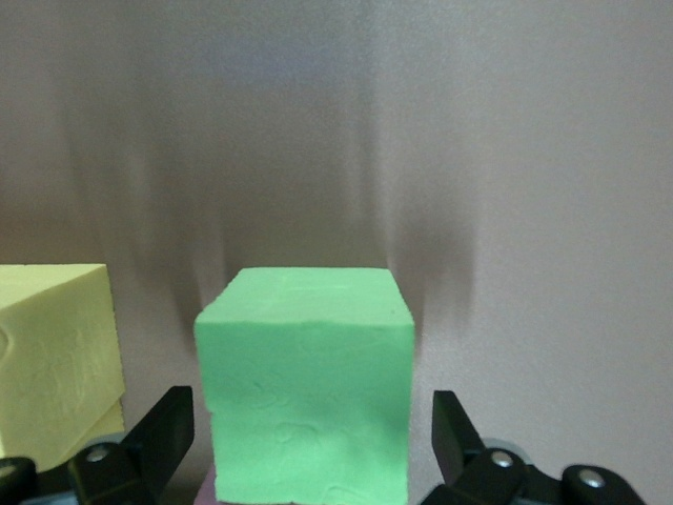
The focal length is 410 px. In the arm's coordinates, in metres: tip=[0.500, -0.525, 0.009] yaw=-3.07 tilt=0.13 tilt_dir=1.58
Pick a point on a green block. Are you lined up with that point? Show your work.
Green block: pixel (305, 347)
Where the gripper would land: (316, 390)
Offset right in the image ≈ 0.003 m
Offset up in the image ≈ 0.050 m
Image right, in the arm's axes = (cos(yaw), sin(yaw)) = (cos(-3.07), sin(-3.07)) = (-0.997, -0.072)
Image up, in the arm's axes = (-sin(yaw), cos(yaw)) = (0.072, -0.997)
Move = offset right · image right + offset up · image up = 0.003 · (-0.997, -0.072) + 0.050 · (0.072, -0.997) = (0.001, -0.050) m
Goal = tip + move = (0.500, -0.525) + (0.001, -0.050) = (0.501, -0.575) m
Distance to move = √(0.001² + (-0.050)²) = 0.050 m
Lined up (within 0.02 m)? 0.050 ≥ 0.02, so no
